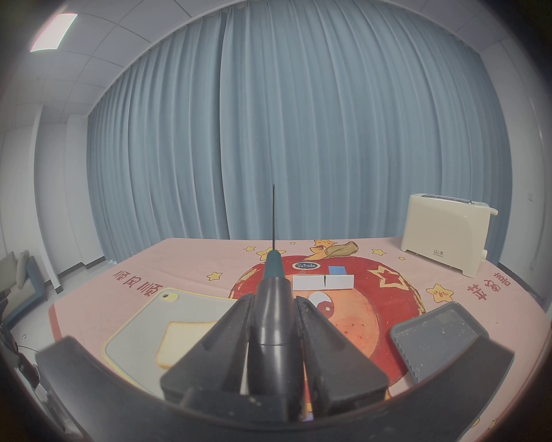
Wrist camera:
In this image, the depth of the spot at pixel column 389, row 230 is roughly 35.3 in.
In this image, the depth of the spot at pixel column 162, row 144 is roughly 39.8 in.
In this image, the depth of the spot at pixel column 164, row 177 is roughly 43.1 in.
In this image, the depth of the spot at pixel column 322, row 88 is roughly 28.3 in.
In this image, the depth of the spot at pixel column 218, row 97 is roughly 33.1 in.
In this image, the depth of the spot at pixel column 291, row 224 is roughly 39.2 in.
